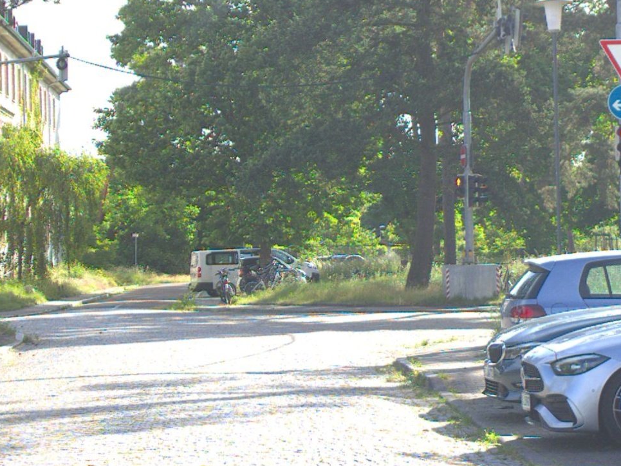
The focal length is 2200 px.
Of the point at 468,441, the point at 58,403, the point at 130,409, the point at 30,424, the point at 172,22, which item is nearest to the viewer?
the point at 468,441

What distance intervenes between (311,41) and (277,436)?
46859mm

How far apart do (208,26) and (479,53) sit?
17.7 meters

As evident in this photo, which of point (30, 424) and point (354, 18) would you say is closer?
point (30, 424)

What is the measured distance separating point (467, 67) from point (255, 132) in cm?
1515

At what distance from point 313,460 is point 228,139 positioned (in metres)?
61.1

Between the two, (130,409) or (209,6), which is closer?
(130,409)

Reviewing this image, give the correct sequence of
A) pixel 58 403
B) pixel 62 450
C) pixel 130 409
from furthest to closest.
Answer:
pixel 58 403, pixel 130 409, pixel 62 450

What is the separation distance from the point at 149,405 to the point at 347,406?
206cm

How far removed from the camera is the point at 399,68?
6745cm

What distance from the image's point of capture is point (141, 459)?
1625cm

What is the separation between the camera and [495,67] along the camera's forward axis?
6225 centimetres

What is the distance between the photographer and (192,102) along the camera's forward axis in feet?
253

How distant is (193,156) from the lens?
78.9 metres

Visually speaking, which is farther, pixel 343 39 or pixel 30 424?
pixel 343 39

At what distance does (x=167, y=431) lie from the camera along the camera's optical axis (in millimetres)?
18769

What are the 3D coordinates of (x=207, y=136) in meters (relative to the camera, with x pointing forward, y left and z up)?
(77.61, 3.62, 3.38)

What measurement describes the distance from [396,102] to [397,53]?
147 cm

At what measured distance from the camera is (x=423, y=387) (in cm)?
2505

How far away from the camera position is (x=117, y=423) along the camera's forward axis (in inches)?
774

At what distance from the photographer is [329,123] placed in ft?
218

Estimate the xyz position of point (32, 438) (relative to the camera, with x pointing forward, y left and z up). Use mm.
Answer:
(18396, 2324, -1701)

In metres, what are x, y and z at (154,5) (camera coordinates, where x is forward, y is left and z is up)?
(79.28, 5.61, 8.13)
